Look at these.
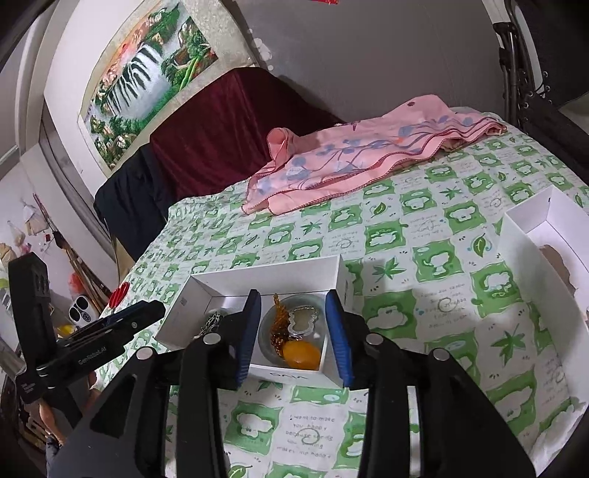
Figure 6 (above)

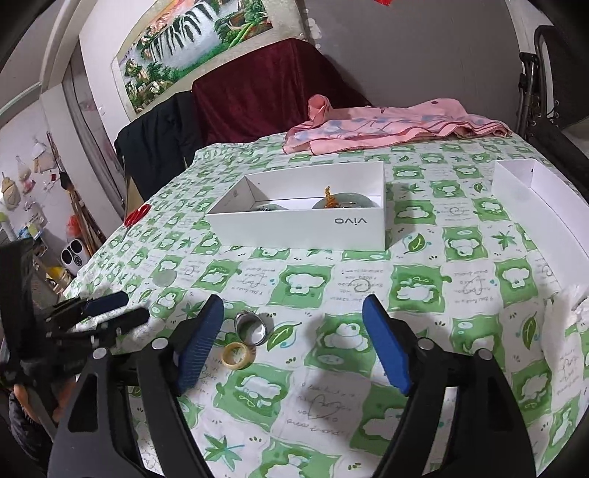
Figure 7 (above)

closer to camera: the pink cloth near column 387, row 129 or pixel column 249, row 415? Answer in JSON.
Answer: {"estimate": "pixel column 249, row 415"}
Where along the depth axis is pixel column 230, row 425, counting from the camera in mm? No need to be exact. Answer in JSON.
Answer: {"estimate_mm": 104}
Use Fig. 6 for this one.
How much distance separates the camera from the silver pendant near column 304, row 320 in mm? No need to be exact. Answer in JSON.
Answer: {"estimate_mm": 177}
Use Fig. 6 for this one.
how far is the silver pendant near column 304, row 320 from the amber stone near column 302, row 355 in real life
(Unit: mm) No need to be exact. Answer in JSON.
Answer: {"estimate_mm": 35}
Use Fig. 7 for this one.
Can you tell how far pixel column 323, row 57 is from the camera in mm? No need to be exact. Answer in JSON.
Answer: {"estimate_mm": 543}
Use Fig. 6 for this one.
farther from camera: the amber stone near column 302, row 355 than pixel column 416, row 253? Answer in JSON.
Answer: {"estimate": false}
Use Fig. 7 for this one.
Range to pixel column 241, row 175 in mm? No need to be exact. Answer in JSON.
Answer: {"estimate_mm": 431}
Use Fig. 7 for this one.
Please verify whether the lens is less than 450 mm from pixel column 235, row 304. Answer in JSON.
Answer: {"estimate": true}
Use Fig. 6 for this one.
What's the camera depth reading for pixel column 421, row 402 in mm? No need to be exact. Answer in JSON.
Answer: {"estimate_mm": 51}
